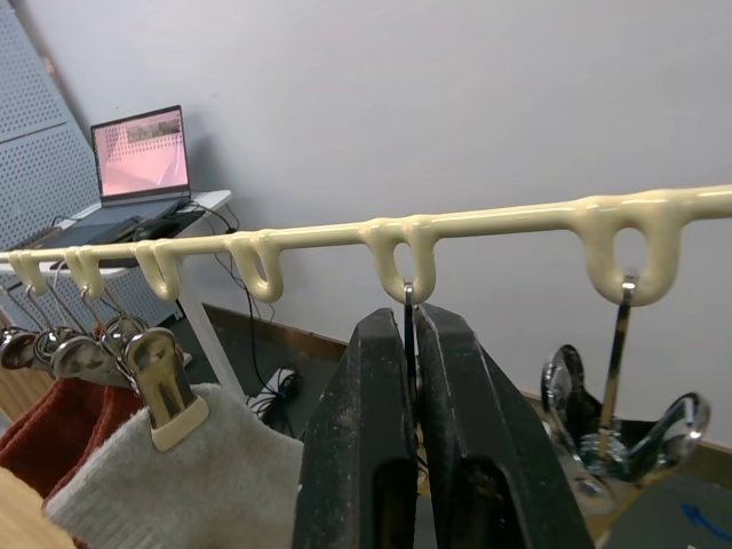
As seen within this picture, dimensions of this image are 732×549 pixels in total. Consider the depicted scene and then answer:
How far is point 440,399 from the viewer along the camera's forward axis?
0.07 metres

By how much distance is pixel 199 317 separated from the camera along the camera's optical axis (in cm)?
105.1

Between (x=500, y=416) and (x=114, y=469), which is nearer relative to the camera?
(x=500, y=416)

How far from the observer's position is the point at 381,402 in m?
0.07

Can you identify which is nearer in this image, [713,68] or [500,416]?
[500,416]

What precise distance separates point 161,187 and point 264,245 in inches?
44.49

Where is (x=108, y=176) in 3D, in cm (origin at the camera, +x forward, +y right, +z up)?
(118.9, -69.7, 25.4)

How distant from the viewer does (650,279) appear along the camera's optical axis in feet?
0.30

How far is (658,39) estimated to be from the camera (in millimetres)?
589

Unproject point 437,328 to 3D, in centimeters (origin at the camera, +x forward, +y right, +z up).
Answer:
(8.4, 1.3, -1.1)

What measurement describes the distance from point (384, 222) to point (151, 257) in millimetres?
75

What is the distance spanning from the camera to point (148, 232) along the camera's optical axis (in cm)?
90.0

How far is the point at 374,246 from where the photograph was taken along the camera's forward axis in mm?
104

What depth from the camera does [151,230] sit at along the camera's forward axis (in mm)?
903

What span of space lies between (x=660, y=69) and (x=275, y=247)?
2.299 feet

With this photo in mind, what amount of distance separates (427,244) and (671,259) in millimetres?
49

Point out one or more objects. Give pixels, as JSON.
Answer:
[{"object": "unused metal clip", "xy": [618, 422]}]
